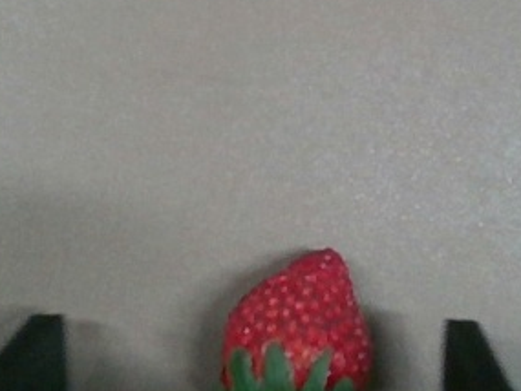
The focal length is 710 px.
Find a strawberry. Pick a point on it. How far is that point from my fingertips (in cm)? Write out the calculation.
Where the fingertips would meet: pixel (255, 365), depth ≈ 16.4 cm
Strawberry: pixel (297, 353), depth ≈ 13.3 cm
Ahead = object depth − fingertip depth = 13.3 − 16.4 = -3.1 cm
Right of the fingertips ≈ 1.0 cm
Down from the fingertips ≈ -1.4 cm
Total distance = √(ahead² + right² + down²) = √((-3.1)² + 1.0² + (-1.4)²) = 3.5 cm
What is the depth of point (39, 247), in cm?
15.4
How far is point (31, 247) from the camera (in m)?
0.154
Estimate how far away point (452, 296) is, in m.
0.167
